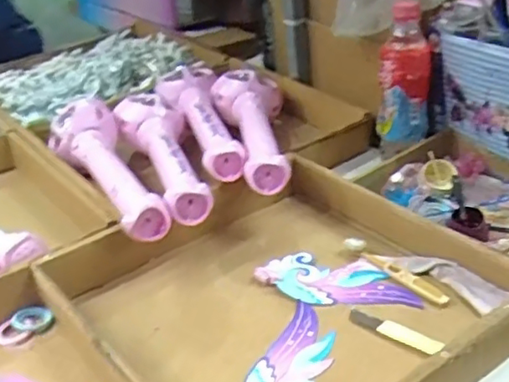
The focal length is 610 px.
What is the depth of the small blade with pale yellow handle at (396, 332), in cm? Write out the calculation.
Opposite edges: (350, 312), (440, 351)
True span ≈ 9.3 cm
Apparent span = √((440 - 350)² + (351 - 312)²) = 98 px
Depth = focal length · true span / apparent span = 610 · 9.3 / 98 = 57.9 cm
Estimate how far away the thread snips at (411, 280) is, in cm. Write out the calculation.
Opposite edges: (363, 253), (446, 305)
True span ≈ 10.1 cm
Apparent span = √((446 - 363)² + (305 - 253)²) = 98 px
Depth = focal length · true span / apparent span = 610 · 10.1 / 98 = 62.9 cm
